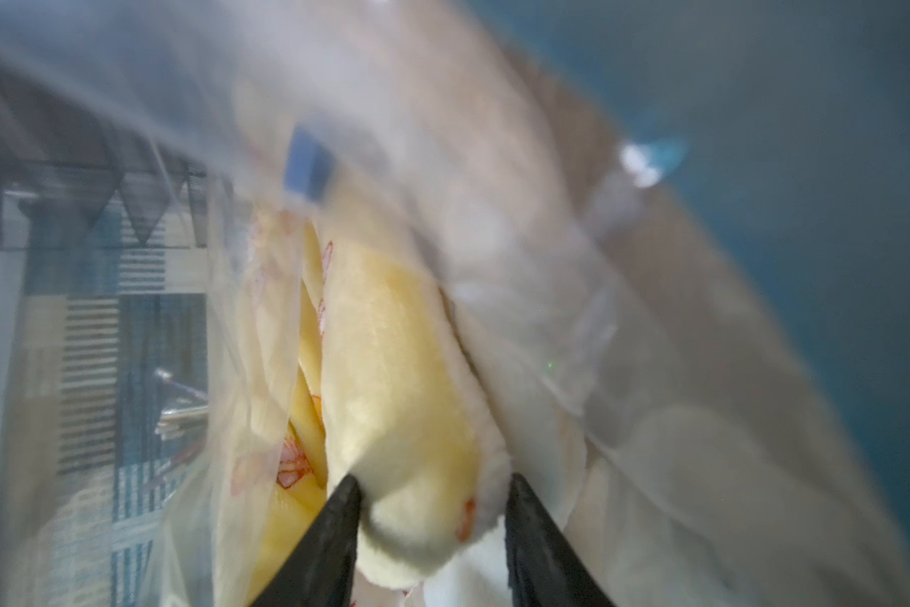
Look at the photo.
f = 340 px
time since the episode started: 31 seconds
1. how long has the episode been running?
it's been running for 31 seconds.
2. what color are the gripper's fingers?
black or very dark
3. By how much, and which way, is the point near 394,378 off to the side of the gripper in millimeters? Tell me briefly.
Just about 11 mm to the left.
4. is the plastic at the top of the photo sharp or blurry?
pretty blurry
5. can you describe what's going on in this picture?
a dark two-fingered gripper is at a soft, pale yellow piece of fabric with reddish markings, seen in and around clear plastic that looks like a bag. a blue and white patterned surface shows on the left, and a blurry teal area fills the upper right.
